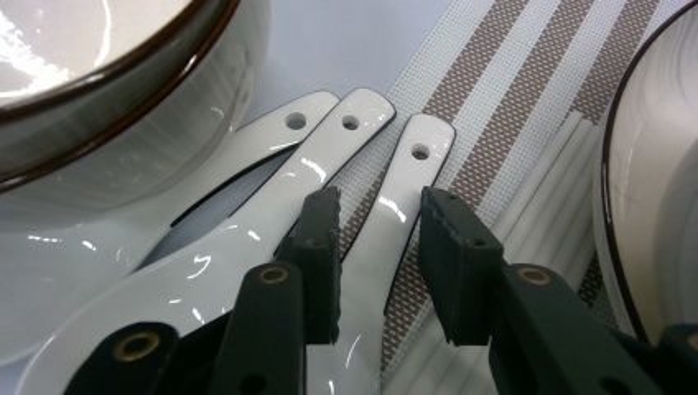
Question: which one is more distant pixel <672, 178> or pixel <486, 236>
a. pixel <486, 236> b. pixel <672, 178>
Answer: b

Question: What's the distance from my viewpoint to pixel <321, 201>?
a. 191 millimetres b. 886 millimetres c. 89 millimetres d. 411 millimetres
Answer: c

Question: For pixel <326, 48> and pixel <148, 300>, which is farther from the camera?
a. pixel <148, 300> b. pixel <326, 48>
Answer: b

